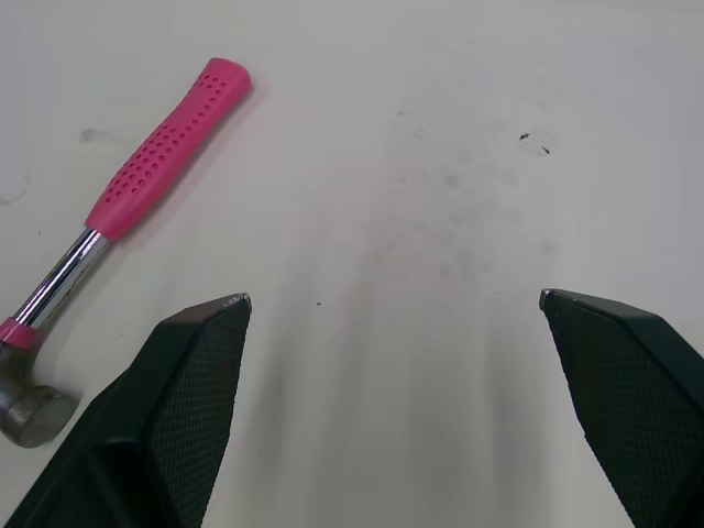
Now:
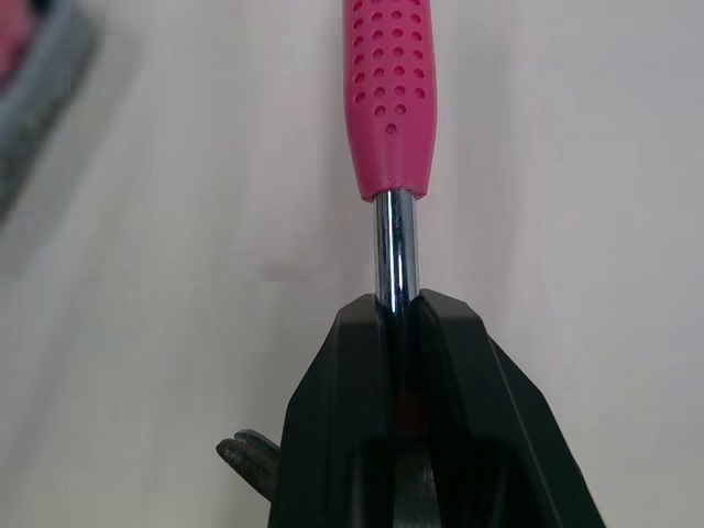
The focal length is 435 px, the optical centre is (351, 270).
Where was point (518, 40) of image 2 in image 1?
[226, 43]
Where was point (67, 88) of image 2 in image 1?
out of view
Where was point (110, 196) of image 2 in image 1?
out of view
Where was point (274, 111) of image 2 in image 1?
[33, 102]
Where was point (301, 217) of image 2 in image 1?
[31, 169]
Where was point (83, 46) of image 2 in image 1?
out of view
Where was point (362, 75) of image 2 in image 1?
moved
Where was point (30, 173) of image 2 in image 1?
out of view
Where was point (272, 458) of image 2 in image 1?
on the gripper
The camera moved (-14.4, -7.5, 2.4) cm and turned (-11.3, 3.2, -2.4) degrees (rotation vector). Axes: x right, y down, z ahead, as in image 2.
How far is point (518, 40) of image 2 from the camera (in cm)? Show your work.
In image 1: (226, 43)
Lens distortion: small
Without the rotation = (226, 43) rotated by (11.3, -3.2, 2.4) degrees = (193, -93)
Parallax in x = 193 - 518 = -325 px
Pixels from centre = 193 - 351 = -158 px
Depth = (focal length × move right - pixels from centre × move ahead) / parallax = (435 × (-14.4) - (-158) × 2.4) / (-325) = (-6264 - (-379.2)) / (-325) = -5884.8 / (-325) = 18.1 cm
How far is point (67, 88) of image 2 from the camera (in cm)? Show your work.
In image 1: out of view, so can't triangulate
Depth by eye ≈ 17.0 cm
